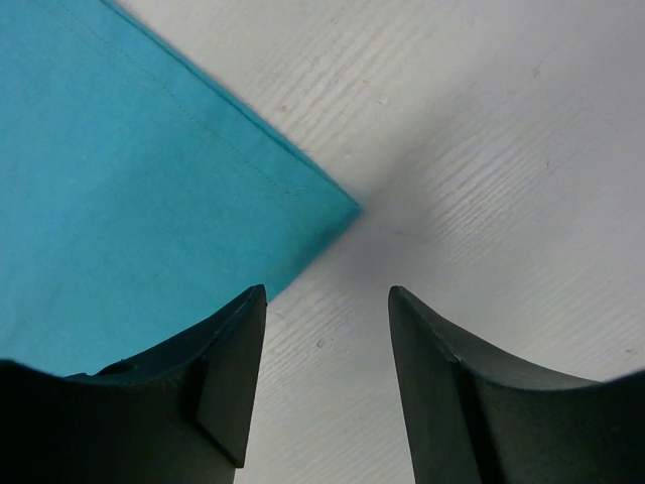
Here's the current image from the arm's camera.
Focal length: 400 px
Input: Depth-wise, the spot at (63, 332) or the spot at (488, 283): which comes first?
Output: The spot at (488, 283)
